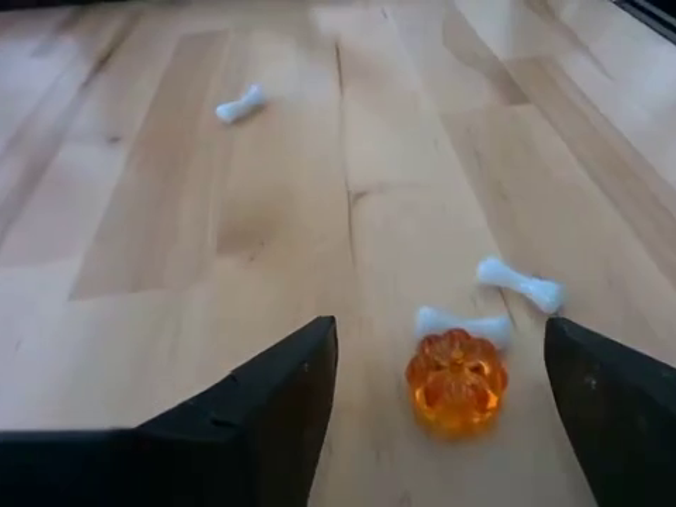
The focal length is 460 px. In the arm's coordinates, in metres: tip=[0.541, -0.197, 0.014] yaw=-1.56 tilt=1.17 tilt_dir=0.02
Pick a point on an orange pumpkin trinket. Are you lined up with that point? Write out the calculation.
Orange pumpkin trinket: pixel (457, 380)
Spot straight below the gripper: (442, 342)
Error right in the image ≈ 0.003 m
Error up in the image ≈ -0.009 m
Image right, in the arm's axes = (cos(yaw), sin(yaw)) = (cos(-1.56), sin(-1.56)) = (0.011, -1.000)
Image up, in the arm's axes = (-sin(yaw), cos(yaw)) = (1.000, 0.011)
Move = error right × image right + error up × image up = 0.003 × (0.011, -1.000) + (-0.009) × (1.000, 0.011) = (-0.009, -0.003) m
New position = tip + move = (0.541, -0.197) + (-0.009, -0.003) = (0.532, -0.200) m
Distance to move = √((-0.009)² + (-0.003)²) = 0.009 m
Lined up (within 0.02 m)? 0.009 < 0.02, so yes
